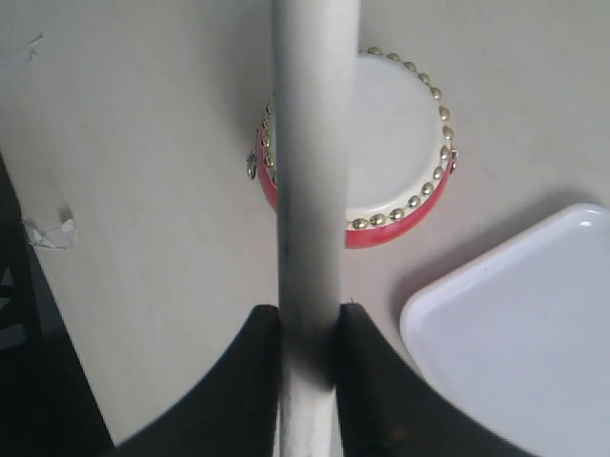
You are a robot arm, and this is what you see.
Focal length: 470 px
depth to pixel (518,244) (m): 0.374
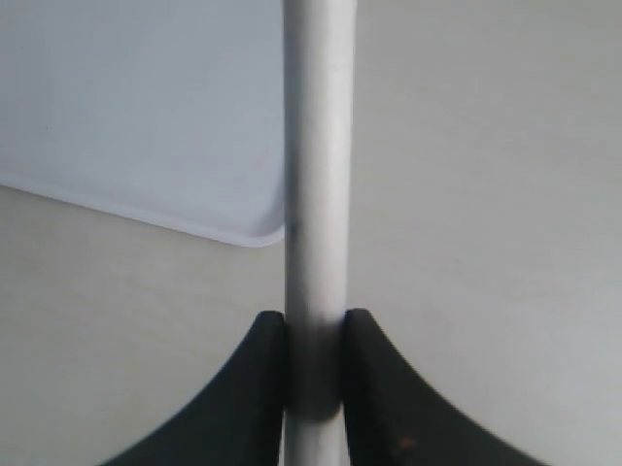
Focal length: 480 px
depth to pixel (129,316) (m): 0.291
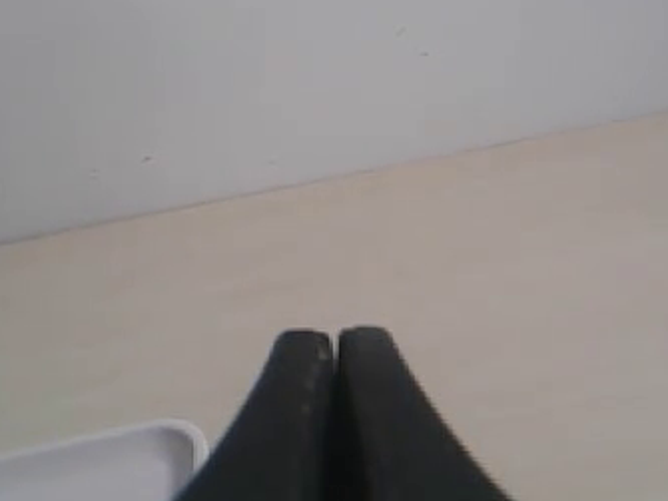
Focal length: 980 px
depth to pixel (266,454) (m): 0.089
